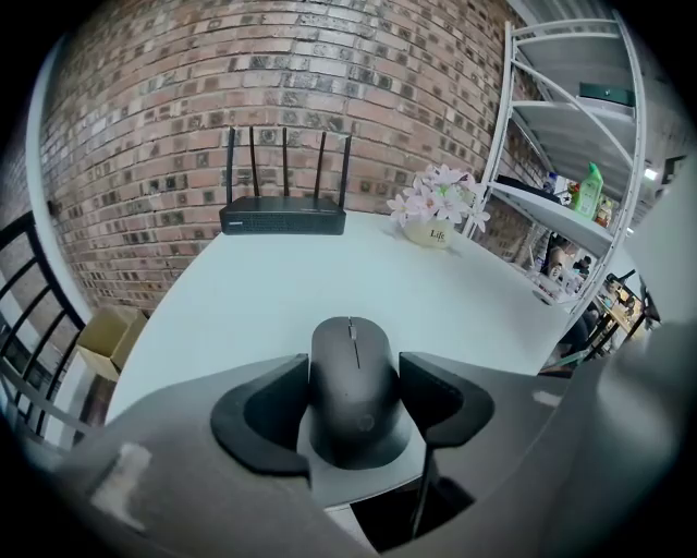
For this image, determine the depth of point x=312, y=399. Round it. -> The depth is 8 centimeters.
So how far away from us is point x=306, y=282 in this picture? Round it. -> Roughly 20 centimeters.
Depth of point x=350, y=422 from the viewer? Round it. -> About 7 centimeters.
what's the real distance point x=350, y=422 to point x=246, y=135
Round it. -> I'd say 64 centimeters.
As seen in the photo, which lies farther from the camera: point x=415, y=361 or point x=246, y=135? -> Point x=246, y=135, I'd say.
